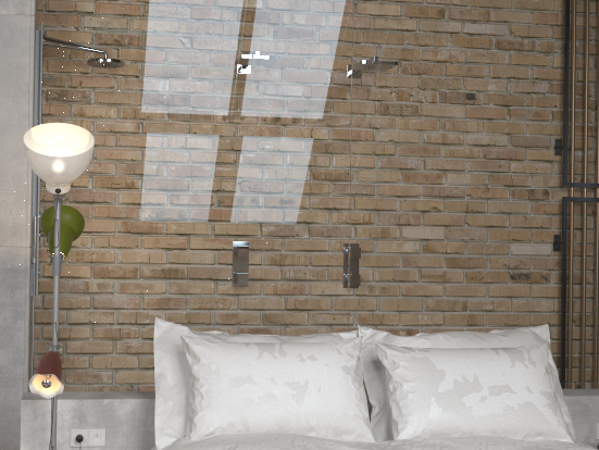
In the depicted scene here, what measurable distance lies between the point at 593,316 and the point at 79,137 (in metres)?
2.50

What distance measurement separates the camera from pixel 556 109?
15.0 feet

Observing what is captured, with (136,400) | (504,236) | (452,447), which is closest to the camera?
(452,447)

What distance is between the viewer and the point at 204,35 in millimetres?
4173

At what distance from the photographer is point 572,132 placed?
4580 millimetres

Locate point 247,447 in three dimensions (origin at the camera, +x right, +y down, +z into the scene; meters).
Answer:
(-0.18, 0.77, 3.33)

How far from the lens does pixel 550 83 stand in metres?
4.56

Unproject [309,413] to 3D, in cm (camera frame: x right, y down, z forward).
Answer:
(3, 70, 359)

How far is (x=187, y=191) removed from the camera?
13.6 feet

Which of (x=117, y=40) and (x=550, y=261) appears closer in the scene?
(x=117, y=40)

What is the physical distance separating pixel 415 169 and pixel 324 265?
60cm

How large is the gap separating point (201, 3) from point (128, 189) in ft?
2.85

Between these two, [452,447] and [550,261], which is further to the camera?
[550,261]

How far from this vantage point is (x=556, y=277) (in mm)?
4549

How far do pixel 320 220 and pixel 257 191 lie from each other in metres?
0.31

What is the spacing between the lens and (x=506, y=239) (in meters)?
4.49

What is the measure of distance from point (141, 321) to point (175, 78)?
3.46 feet

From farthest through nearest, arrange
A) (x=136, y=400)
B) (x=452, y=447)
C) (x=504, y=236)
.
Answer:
1. (x=504, y=236)
2. (x=136, y=400)
3. (x=452, y=447)

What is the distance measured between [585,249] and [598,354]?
1.61 feet

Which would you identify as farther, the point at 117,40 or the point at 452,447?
the point at 117,40

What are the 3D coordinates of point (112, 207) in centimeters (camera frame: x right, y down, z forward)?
(-80, -8, 406)

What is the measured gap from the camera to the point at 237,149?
165 inches

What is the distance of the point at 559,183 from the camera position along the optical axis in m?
4.56
